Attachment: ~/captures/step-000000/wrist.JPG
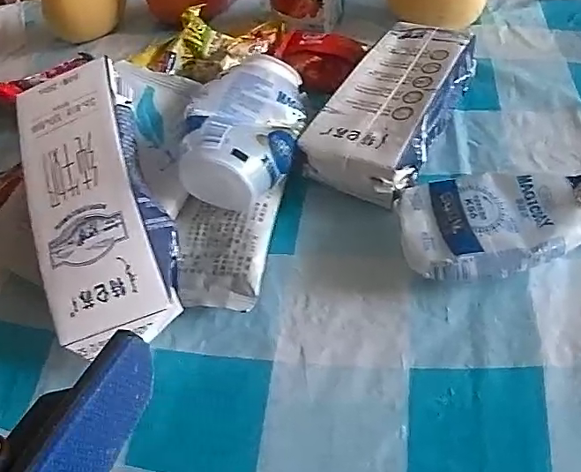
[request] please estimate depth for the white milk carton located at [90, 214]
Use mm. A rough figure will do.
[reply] 225mm.
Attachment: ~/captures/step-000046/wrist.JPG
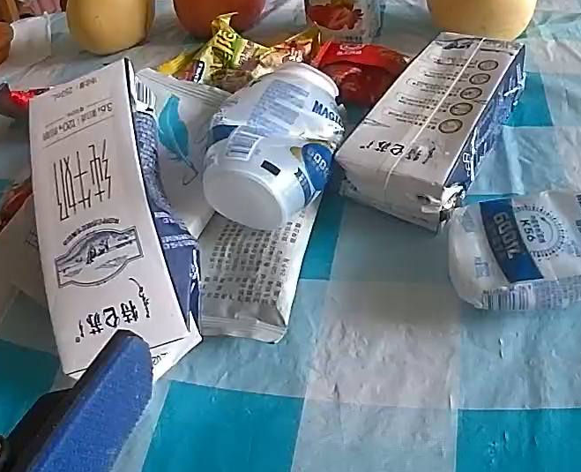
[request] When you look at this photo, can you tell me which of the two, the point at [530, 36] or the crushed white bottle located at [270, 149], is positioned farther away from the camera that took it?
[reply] The point at [530, 36].
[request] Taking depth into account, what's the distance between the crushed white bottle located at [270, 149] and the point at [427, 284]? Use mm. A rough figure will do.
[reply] 88mm.
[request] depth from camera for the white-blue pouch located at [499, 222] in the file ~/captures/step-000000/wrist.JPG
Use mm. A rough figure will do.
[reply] 230mm.
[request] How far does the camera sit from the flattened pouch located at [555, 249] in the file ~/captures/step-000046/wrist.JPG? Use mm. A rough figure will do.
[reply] 195mm.
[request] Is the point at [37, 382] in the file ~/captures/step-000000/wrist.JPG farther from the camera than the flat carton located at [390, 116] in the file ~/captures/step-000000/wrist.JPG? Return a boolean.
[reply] False
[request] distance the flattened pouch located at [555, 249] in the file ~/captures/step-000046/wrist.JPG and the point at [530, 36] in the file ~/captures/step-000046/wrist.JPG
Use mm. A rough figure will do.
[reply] 234mm.
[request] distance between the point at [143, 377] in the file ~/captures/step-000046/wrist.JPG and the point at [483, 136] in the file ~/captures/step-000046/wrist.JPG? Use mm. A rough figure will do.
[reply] 206mm.
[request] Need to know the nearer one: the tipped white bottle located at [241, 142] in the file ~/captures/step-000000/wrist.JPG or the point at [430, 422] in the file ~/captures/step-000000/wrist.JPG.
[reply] The point at [430, 422] in the file ~/captures/step-000000/wrist.JPG.
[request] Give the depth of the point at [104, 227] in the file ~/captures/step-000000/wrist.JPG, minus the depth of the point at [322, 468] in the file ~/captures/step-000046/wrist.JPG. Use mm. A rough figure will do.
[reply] 44mm.
